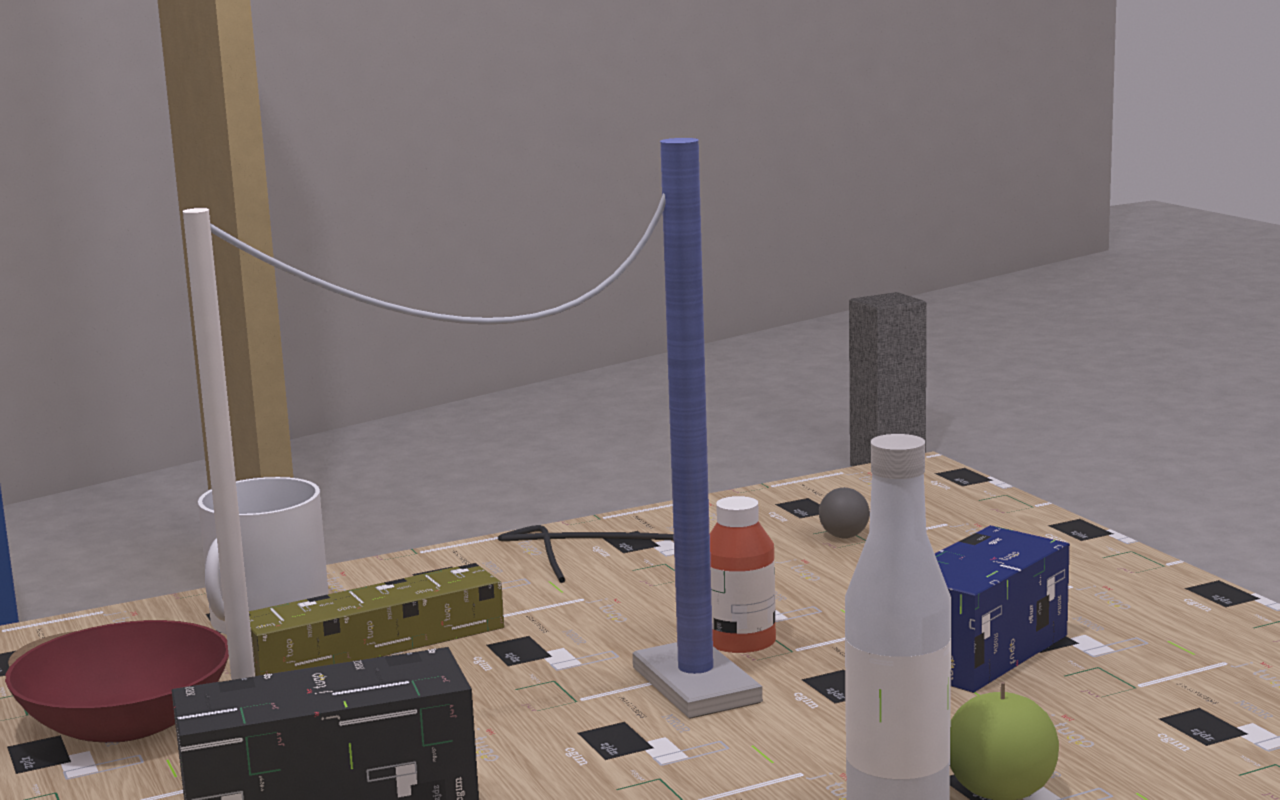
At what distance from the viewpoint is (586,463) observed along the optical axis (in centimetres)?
417.2

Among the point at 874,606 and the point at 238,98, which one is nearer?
the point at 874,606

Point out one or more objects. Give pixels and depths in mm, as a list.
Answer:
- bowl (115, 677): 1299 mm
- bottle (897, 641): 1028 mm

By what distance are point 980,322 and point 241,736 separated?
4512 millimetres

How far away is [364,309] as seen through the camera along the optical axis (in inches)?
177.50

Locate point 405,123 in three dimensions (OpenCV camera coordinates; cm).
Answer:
(-56.8, -67.0, 448.3)

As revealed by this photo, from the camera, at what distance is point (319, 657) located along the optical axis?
132.4 centimetres

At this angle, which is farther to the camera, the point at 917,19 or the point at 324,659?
the point at 917,19

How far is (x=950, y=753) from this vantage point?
1.099m

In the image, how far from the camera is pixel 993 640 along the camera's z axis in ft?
4.131

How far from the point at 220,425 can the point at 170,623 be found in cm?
27.4

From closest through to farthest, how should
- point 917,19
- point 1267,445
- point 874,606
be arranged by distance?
1. point 874,606
2. point 1267,445
3. point 917,19

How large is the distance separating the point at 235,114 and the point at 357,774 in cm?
220.8

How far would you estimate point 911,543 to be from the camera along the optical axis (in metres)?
1.028

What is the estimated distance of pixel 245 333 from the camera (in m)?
3.190

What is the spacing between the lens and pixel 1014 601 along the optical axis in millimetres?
1273

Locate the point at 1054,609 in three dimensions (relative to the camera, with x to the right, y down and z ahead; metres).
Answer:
(0.295, 0.149, 1.318)

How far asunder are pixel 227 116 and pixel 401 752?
2203mm
